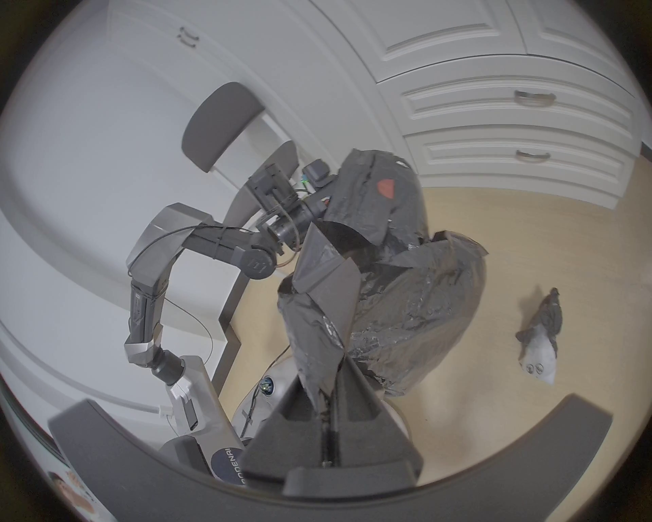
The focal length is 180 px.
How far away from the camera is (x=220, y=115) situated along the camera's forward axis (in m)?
0.488

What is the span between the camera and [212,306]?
106.8 centimetres

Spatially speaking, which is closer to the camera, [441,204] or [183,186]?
[441,204]

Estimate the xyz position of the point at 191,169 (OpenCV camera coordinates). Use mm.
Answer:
(-795, -542, 814)

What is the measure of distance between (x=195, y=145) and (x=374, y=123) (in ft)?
2.356

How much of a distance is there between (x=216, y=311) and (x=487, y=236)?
1499 millimetres

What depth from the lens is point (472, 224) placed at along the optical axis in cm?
47.2

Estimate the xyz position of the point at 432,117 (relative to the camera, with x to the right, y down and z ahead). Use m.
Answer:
(0.292, -0.394, 0.351)

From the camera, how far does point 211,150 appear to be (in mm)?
582

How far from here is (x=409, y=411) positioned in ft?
1.170

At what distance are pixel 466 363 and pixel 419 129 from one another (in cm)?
65.8

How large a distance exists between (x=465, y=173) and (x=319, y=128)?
21.82 inches

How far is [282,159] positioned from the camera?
20.03 inches

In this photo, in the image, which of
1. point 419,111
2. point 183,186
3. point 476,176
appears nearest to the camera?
point 419,111

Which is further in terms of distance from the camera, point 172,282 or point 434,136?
point 172,282

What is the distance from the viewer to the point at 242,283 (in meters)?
1.176

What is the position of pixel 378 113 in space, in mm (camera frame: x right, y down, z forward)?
(163, -450, 428)

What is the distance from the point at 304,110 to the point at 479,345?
0.917 meters

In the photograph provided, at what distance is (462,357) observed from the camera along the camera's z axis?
1.148 feet

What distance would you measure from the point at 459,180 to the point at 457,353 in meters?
0.565

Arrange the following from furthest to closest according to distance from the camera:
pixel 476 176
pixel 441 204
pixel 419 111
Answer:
pixel 441 204 → pixel 476 176 → pixel 419 111

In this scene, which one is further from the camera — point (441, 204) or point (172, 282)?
point (172, 282)

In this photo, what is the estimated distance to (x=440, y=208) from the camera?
573mm
